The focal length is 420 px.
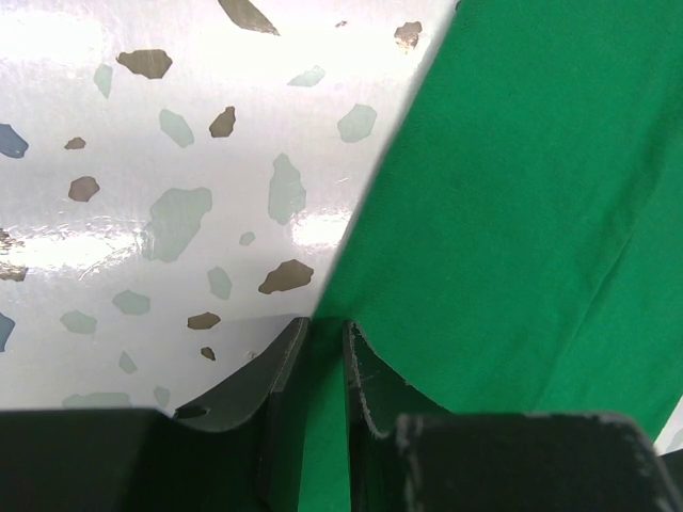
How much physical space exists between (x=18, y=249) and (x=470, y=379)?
6.72 inches

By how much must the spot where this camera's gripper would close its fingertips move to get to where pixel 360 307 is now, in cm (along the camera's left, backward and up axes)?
(-1.3, -0.7, 0.6)

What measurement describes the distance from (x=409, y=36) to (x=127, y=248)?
4.36 inches

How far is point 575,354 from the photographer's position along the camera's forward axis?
0.651ft

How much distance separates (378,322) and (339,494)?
82mm

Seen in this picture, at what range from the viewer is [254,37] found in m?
0.120

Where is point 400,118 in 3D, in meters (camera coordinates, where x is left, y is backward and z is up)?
(-0.018, -0.140, 0.047)

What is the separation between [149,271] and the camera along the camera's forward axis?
0.130m

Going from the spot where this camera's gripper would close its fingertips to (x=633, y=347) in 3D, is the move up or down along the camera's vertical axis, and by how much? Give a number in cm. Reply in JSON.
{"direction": "down", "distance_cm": 2.1}

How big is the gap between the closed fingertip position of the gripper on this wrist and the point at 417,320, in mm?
39

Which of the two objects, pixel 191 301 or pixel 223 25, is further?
pixel 191 301

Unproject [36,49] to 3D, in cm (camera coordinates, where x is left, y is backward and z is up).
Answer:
(8.0, -10.5, 5.4)

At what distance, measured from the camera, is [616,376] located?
213mm

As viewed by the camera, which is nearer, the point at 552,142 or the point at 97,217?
the point at 97,217

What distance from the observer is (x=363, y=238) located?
0.148m

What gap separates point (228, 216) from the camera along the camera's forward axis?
13.2 centimetres

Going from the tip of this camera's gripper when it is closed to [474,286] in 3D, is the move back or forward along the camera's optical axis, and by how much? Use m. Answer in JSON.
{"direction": "forward", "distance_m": 0.019}

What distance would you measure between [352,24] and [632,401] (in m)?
0.235

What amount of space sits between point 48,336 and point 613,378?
248 mm

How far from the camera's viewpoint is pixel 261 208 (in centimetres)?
13.5

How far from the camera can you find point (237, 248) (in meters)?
0.136

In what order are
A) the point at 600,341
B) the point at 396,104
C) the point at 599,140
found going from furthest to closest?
the point at 600,341, the point at 599,140, the point at 396,104

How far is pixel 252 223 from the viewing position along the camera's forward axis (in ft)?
0.444

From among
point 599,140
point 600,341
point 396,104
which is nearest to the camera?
point 396,104

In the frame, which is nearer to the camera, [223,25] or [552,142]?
[223,25]

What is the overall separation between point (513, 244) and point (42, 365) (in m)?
0.170

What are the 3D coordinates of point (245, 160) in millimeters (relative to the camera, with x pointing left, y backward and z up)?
(32, -129, 31)
